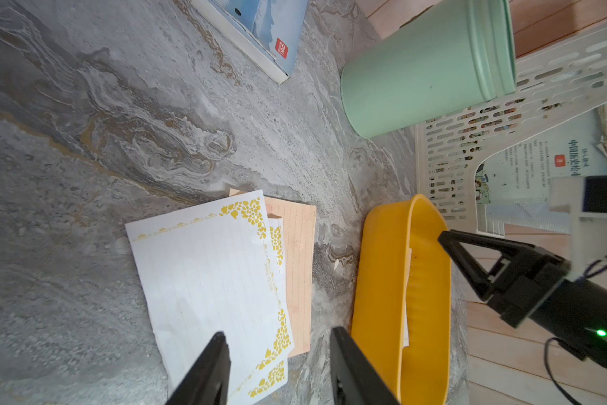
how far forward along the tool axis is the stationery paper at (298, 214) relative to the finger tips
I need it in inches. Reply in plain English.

I'd say 5.6 inches.

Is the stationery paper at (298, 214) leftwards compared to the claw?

no

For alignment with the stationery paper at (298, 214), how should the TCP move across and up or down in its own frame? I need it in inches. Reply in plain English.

It's 0.7 inches to the right and 0.8 inches down in the gripper's frame.

